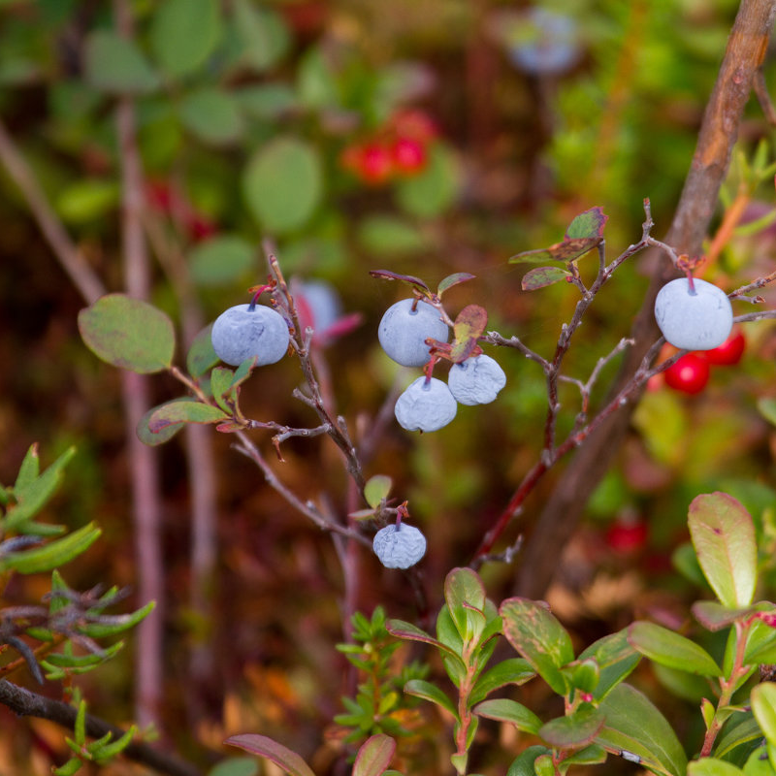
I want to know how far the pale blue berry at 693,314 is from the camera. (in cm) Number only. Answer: 13.1
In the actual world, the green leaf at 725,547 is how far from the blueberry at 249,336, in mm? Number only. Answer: 62
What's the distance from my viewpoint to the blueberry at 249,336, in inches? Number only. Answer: 5.3
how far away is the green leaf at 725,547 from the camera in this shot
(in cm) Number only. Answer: 14.3
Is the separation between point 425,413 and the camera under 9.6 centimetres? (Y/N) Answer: N
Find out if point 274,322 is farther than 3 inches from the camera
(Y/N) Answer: Y
